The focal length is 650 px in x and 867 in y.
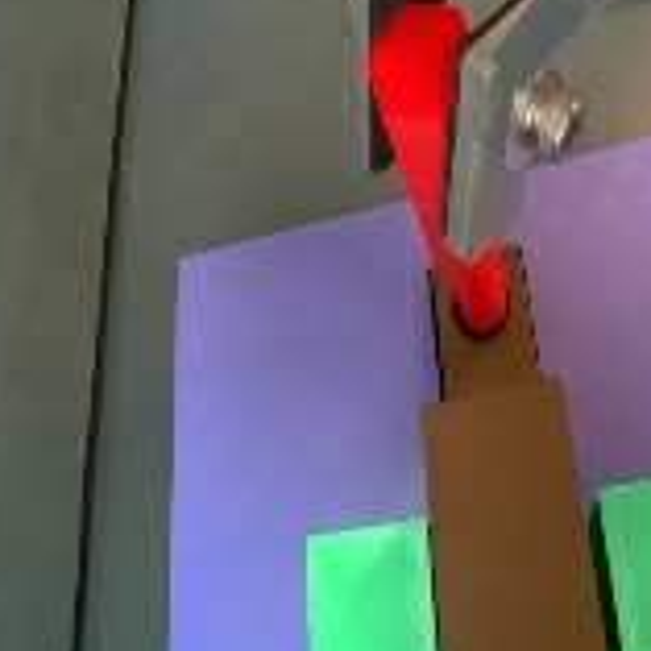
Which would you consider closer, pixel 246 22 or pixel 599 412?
pixel 599 412

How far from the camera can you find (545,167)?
0.231 m

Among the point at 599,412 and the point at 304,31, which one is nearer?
the point at 599,412

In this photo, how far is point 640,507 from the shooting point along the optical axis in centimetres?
14.1

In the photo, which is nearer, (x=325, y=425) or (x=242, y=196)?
(x=325, y=425)

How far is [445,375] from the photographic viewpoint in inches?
8.26

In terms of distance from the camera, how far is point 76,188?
342mm

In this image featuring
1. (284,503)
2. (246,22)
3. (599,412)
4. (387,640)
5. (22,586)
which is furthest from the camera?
(246,22)

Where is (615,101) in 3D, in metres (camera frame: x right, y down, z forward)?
(0.135, -0.078, 0.288)

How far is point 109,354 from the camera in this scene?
0.331m

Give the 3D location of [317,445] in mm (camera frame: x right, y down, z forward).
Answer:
(-2, 31, 227)

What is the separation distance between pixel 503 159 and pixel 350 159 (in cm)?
21.1

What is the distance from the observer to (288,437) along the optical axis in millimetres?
231

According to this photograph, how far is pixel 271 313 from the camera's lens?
0.247 meters

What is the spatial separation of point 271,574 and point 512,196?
5.13 inches

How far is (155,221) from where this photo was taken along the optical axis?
0.346 m

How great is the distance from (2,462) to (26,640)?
5.6 centimetres

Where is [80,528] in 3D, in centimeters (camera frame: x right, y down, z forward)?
(-10.8, 6.8, 30.1)

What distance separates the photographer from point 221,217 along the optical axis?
13.18 inches

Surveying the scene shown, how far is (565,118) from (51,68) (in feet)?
1.042

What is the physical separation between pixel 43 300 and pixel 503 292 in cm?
22.0

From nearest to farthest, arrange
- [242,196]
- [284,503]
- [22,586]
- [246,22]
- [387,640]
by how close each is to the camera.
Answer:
[387,640]
[284,503]
[22,586]
[242,196]
[246,22]
